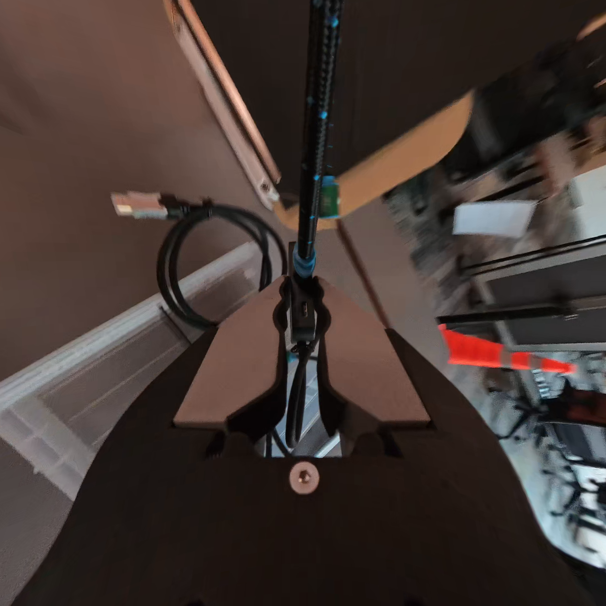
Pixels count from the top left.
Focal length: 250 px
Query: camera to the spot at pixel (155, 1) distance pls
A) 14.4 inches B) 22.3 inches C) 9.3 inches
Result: A) 14.4 inches
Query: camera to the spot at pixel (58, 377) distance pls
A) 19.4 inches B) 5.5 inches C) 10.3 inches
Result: C) 10.3 inches
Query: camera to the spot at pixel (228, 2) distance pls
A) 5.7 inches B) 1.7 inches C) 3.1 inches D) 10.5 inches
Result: D) 10.5 inches
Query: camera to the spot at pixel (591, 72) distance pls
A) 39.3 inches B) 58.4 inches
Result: A) 39.3 inches
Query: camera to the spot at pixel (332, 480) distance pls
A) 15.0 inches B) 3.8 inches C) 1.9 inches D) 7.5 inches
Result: C) 1.9 inches
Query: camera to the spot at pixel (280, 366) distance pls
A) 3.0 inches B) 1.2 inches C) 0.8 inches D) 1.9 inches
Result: A) 3.0 inches
